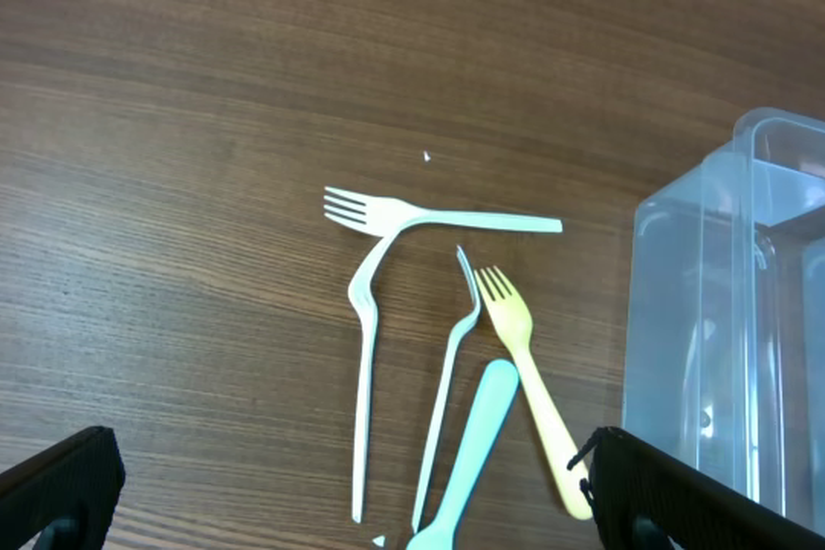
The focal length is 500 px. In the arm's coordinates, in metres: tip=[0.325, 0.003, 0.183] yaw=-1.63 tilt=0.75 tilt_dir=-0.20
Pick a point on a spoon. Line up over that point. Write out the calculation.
Spoon: pixel (501, 381)
Going straight down, the gripper lands at: (309, 429)
Offset right in the image: about 0.116 m
Offset up in the image: about 0.030 m
Image right, in the arm's axes = (cos(yaw), sin(yaw)) = (cos(-1.63), sin(-1.63)) = (-0.059, -0.998)
Image up, in the arm's axes = (-sin(yaw), cos(yaw)) = (0.998, -0.059)
Move = offset right * image right + offset up * image up = 0.116 * (-0.059, -0.998) + 0.030 * (0.998, -0.059) = (0.023, -0.118) m
New position = tip + move = (0.325, 0.003) + (0.023, -0.118) = (0.348, -0.115) m
Distance to move = sqrt(0.023^2 + (-0.118)^2) = 0.120 m
Lined up to begin with (within 0.02 m)? 0.120 >= 0.02, so no
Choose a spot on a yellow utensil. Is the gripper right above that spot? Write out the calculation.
Yellow utensil: pixel (507, 310)
Going straight down, the gripper lands at: (309, 429)
Offset right in the image: about 0.122 m
Offset up in the image: about 0.073 m
Image right, in the arm's axes = (cos(yaw), sin(yaw)) = (cos(-1.63), sin(-1.63)) = (-0.059, -0.998)
Image up, in the arm's axes = (-sin(yaw), cos(yaw)) = (0.998, -0.059)
Move = offset right * image right + offset up * image up = 0.122 * (-0.059, -0.998) + 0.073 * (0.998, -0.059) = (0.066, -0.126) m
New position = tip + move = (0.325, 0.003) + (0.066, -0.126) = (0.391, -0.123) m
Distance to move = sqrt(0.066^2 + (-0.126)^2) = 0.142 m
Lined up (within 0.02 m)? 0.142 >= 0.02, so no
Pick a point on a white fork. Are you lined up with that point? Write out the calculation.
White fork: pixel (379, 216)
Going straight down, the gripper lands at: (309, 429)
Offset right in the image: about 0.040 m
Offset up in the image: about 0.134 m
Image right, in the arm's axes = (cos(yaw), sin(yaw)) = (cos(-1.63), sin(-1.63)) = (-0.059, -0.998)
Image up, in the arm's axes = (-sin(yaw), cos(yaw)) = (0.998, -0.059)
Move = offset right * image right + offset up * image up = 0.040 * (-0.059, -0.998) + 0.134 * (0.998, -0.059) = (0.131, -0.048) m
New position = tip + move = (0.325, 0.003) + (0.131, -0.048) = (0.456, -0.045) m
Distance to move = sqrt(0.131^2 + (-0.048)^2) = 0.140 m
Lined up (within 0.02 m)? 0.140 >= 0.02, so no
